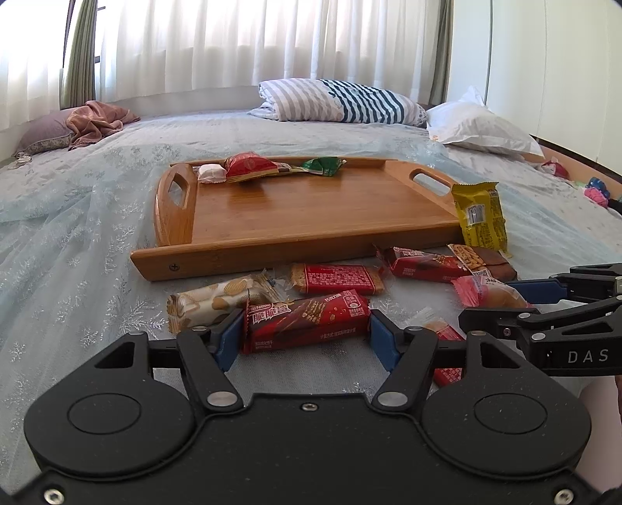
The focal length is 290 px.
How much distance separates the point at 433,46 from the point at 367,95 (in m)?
0.896

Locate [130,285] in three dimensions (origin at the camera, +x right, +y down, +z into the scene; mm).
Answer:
(-128, 28, 178)

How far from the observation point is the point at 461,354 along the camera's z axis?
87 mm

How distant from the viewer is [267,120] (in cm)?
111.2

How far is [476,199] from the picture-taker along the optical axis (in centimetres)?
25.1

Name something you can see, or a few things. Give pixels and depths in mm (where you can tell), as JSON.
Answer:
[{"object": "beige biscuit pack", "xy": [214, 299], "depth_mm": 153}, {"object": "wooden tray", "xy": [311, 210], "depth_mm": 300}, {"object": "dark red wafer bar", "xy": [307, 321], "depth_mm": 142}, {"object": "pink cloth", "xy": [97, 121]}]

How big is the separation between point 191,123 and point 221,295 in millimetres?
1068

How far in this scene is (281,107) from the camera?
1106mm

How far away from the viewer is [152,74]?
124.7cm

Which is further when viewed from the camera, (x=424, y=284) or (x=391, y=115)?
(x=391, y=115)

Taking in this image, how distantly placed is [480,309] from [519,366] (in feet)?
0.313

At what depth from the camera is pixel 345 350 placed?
149mm

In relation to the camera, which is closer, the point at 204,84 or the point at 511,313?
the point at 511,313

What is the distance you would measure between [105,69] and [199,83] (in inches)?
23.66

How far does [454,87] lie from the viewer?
1517 mm

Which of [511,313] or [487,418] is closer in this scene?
[487,418]

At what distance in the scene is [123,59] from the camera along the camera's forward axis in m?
1.122

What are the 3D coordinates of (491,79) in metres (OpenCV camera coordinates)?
(1.022, -0.941, 1.192)
